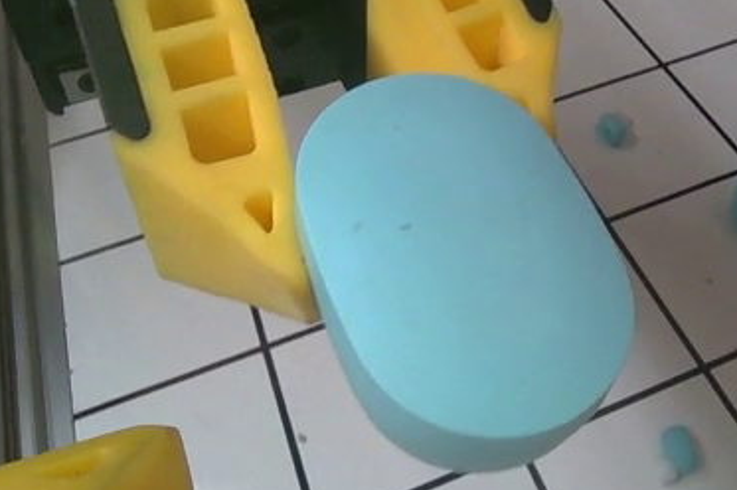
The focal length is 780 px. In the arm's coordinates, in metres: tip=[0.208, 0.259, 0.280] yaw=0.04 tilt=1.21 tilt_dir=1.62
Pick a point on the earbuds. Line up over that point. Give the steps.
Earbuds: at (615, 129)
Where the gripper would land: (469, 466)
Gap right in the picture ≈ 0.091 m
Gap up in the picture ≈ 0.311 m
Picture right, in the arm's axes = (cos(yaw), sin(yaw)) = (cos(0.04), sin(0.04)) = (0.999, 0.040)
Picture up, in the arm's axes = (-sin(yaw), cos(yaw)) = (-0.040, 0.999)
Move = gap right × picture right + gap up × picture up = 0.091 × (0.999, 0.040) + 0.311 × (-0.040, 0.999) = (0.078, 0.314) m
New position = tip + move = (0.208, 0.259) + (0.078, 0.314) = (0.286, 0.573) m
Length of the move = √(0.078² + 0.314²) = 0.324 m
Lined up to begin with (within 0.02 m)? 0.324 ≥ 0.02, so no
